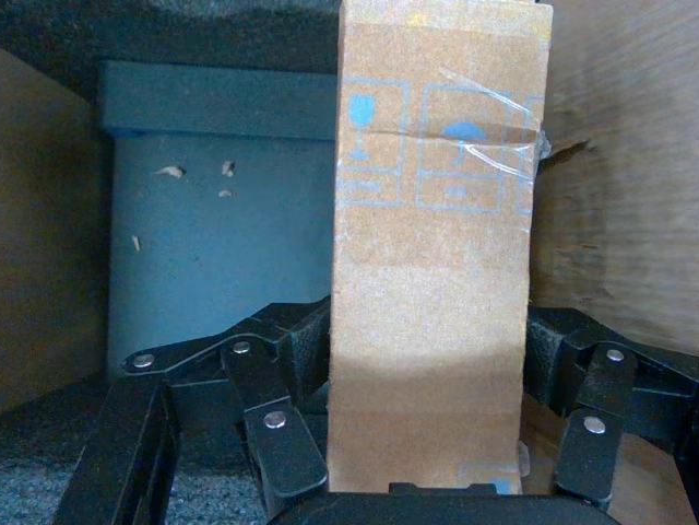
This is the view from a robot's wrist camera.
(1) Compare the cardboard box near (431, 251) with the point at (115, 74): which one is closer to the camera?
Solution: the cardboard box near (431, 251)
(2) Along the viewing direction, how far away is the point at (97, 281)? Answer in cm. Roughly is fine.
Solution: I'd say 36 centimetres.
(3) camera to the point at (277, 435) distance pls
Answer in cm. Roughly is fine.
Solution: 8 centimetres from the camera.
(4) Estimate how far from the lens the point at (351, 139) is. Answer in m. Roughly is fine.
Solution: Depth: 0.12 metres.
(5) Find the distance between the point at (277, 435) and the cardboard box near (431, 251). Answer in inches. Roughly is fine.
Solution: I get 2 inches.
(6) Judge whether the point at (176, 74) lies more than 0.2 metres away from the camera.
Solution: Yes.
